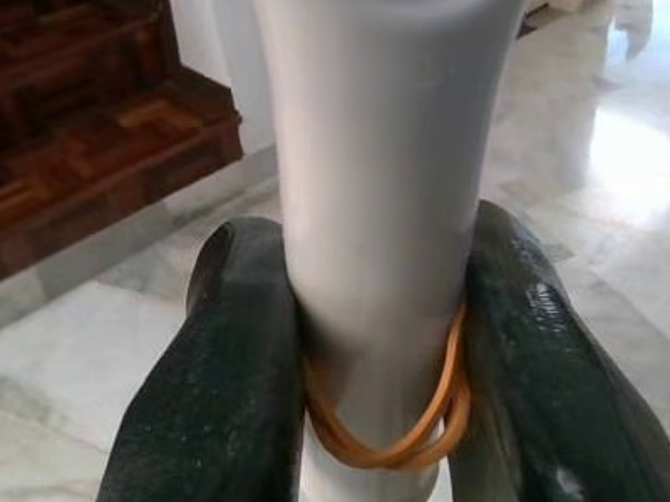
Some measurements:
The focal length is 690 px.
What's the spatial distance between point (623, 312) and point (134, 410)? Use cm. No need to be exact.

Estimated: 115 cm.

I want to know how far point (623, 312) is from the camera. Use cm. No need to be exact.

Roughly 111 cm.

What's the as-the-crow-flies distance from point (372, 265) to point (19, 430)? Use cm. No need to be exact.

Somewhere around 112 cm.

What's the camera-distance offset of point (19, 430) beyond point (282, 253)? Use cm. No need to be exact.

About 96 cm.

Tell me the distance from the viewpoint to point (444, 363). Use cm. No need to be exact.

Looks like 8 cm.

